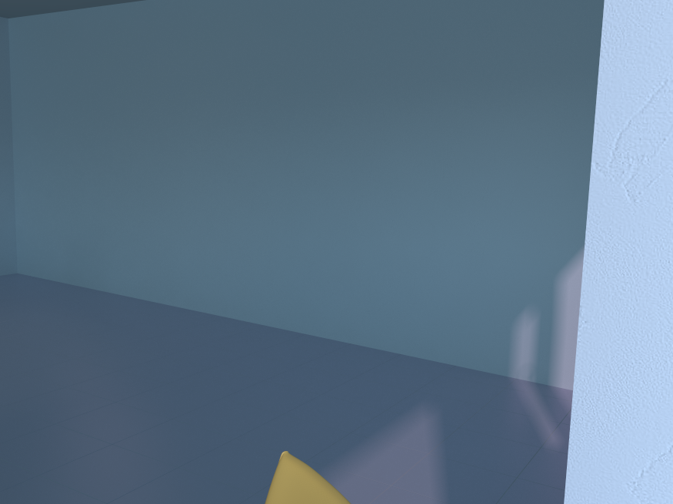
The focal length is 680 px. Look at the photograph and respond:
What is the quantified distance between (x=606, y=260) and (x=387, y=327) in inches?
153

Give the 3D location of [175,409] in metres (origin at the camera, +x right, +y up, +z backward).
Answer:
(-0.79, -0.78, -3.37)

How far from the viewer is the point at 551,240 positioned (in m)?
3.87

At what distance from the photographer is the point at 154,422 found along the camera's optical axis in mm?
3189

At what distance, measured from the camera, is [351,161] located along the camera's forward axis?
15.0 feet

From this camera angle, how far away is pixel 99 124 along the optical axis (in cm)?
598

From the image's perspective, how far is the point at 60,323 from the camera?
196 inches

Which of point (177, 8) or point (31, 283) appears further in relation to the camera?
point (31, 283)

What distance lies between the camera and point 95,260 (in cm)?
619

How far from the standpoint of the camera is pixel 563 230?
384 centimetres

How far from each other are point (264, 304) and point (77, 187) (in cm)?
239

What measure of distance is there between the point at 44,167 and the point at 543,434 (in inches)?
207

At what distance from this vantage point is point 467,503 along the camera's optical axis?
8.25 feet

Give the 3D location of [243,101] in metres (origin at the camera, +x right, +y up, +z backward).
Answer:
(-0.69, 1.12, -5.07)

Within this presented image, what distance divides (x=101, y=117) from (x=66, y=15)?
3.46 feet

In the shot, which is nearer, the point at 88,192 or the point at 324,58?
the point at 324,58

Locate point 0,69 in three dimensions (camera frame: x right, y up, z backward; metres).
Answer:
(-3.24, 1.76, -6.59)

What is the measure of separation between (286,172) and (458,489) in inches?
110

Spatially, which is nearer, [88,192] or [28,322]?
[28,322]

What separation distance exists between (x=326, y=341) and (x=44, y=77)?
12.7ft

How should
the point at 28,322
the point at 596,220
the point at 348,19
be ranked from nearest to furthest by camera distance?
the point at 596,220
the point at 348,19
the point at 28,322

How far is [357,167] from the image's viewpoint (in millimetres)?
4549

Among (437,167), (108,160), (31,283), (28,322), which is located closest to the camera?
(437,167)
